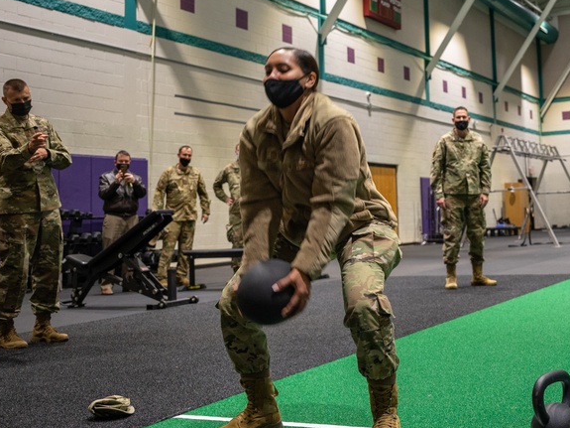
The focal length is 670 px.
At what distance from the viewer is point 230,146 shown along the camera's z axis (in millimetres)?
13205

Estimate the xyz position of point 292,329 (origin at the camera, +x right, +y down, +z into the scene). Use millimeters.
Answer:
(68, 888, 5262)

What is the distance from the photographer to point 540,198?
86.3 ft

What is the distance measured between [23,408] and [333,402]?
1.48m

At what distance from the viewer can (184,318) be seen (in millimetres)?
6275

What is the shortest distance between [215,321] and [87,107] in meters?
6.00

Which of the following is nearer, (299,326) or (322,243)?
(322,243)

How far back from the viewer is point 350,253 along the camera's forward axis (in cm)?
255

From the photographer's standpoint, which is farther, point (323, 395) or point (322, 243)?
point (323, 395)

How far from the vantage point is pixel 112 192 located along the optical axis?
9294mm

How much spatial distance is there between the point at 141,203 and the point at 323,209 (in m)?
9.61

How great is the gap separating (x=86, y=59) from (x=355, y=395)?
8905 mm

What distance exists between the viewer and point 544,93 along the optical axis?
27018 mm

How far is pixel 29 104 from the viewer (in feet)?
17.1

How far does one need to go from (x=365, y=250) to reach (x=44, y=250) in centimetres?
339

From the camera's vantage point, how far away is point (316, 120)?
2445 millimetres

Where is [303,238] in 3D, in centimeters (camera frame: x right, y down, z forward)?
(7, 9, 256)

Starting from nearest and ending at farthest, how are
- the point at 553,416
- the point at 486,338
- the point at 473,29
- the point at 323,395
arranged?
the point at 553,416, the point at 323,395, the point at 486,338, the point at 473,29

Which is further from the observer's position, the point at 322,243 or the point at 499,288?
the point at 499,288

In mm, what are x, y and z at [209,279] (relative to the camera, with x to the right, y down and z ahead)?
(-1148, 1006, 10626)

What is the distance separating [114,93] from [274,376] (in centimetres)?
837

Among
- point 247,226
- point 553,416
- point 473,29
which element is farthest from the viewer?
point 473,29

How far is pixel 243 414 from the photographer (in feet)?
8.80
